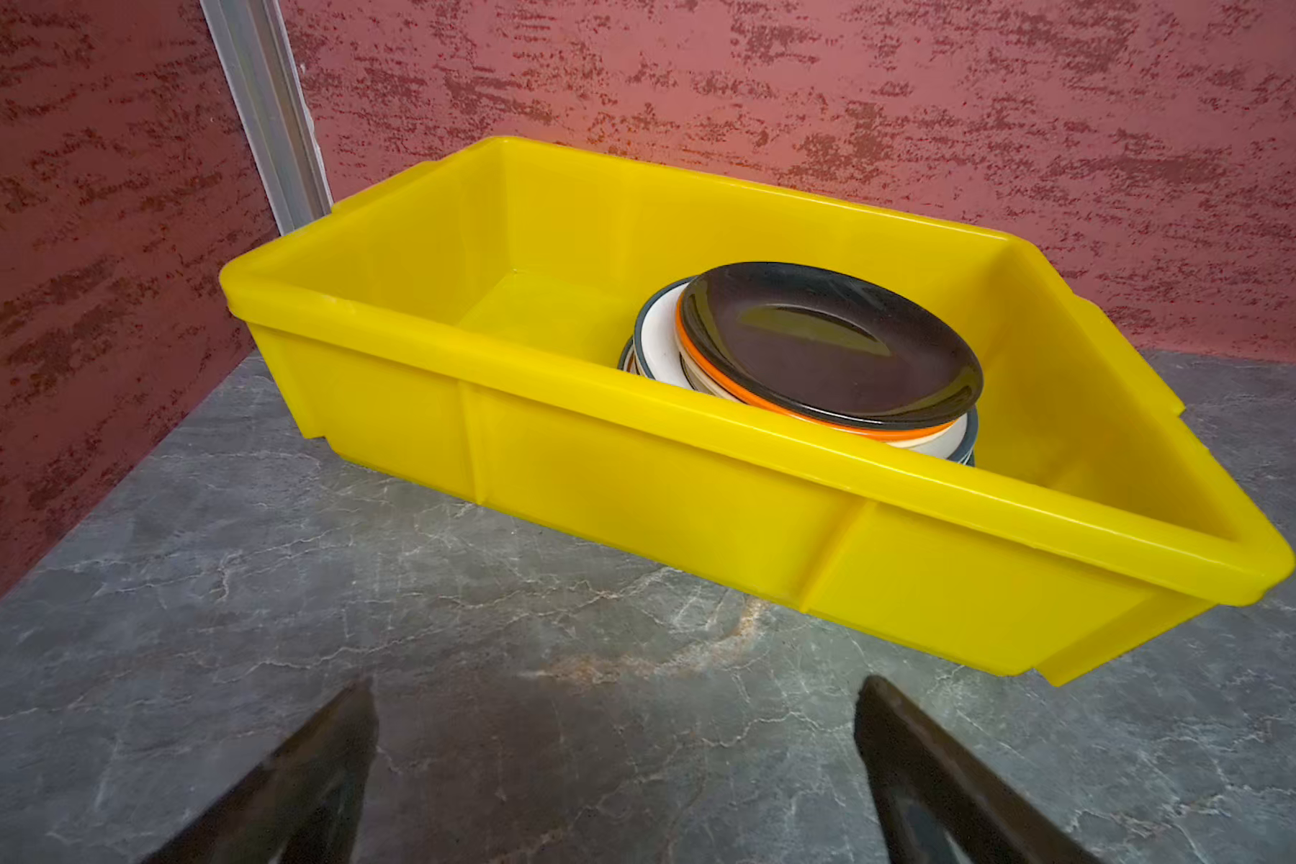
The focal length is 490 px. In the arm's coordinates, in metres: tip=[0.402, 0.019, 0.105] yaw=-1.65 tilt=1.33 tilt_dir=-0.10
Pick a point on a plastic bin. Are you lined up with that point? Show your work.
Plastic bin: at (641, 479)
Where the gripper would land if lowered straight down: (584, 841)
Offset right in the image: about 0.016 m
Offset up in the image: about 0.095 m
Image right, in the arm's axes = (cos(yaw), sin(yaw)) = (cos(-1.65), sin(-1.65)) = (-0.079, -0.997)
Image up, in the arm's axes = (-sin(yaw), cos(yaw)) = (0.997, -0.079)
Move = offset right * image right + offset up * image up = 0.016 * (-0.079, -0.997) + 0.095 * (0.997, -0.079) = (0.093, -0.023) m
New position = tip + move = (0.402, 0.019) + (0.093, -0.023) = (0.495, -0.004) m
Length of the move = sqrt(0.093^2 + (-0.023)^2) = 0.096 m
Lined up (within 0.02 m)? 0.096 >= 0.02, so no
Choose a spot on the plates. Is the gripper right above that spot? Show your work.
Plates: at (659, 337)
Where the gripper would land if lowered straight down: (584, 841)
Offset right in the image: about 0.033 m
Offset up in the image: about 0.204 m
Image right, in the arm's axes = (cos(yaw), sin(yaw)) = (cos(-1.65), sin(-1.65)) = (-0.079, -0.997)
Image up, in the arm's axes = (-sin(yaw), cos(yaw)) = (0.997, -0.079)
Move = offset right * image right + offset up * image up = 0.033 * (-0.079, -0.997) + 0.204 * (0.997, -0.079) = (0.201, -0.049) m
New position = tip + move = (0.402, 0.019) + (0.201, -0.049) = (0.603, -0.030) m
Length of the move = sqrt(0.201^2 + (-0.049)^2) = 0.207 m
Lined up (within 0.02 m)? 0.207 >= 0.02, so no
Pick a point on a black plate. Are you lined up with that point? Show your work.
Black plate: at (826, 348)
Where the gripper would land if lowered straight down: (584, 841)
Offset right in the image: about 0.122 m
Offset up in the image: about 0.189 m
Image right, in the arm's axes = (cos(yaw), sin(yaw)) = (cos(-1.65), sin(-1.65)) = (-0.079, -0.997)
Image up, in the arm's axes = (-sin(yaw), cos(yaw)) = (0.997, -0.079)
Move = offset right * image right + offset up * image up = 0.122 * (-0.079, -0.997) + 0.189 * (0.997, -0.079) = (0.179, -0.137) m
New position = tip + move = (0.402, 0.019) + (0.179, -0.137) = (0.581, -0.118) m
Length of the move = sqrt(0.179^2 + (-0.137)^2) = 0.225 m
Lined up (within 0.02 m)? 0.225 >= 0.02, so no
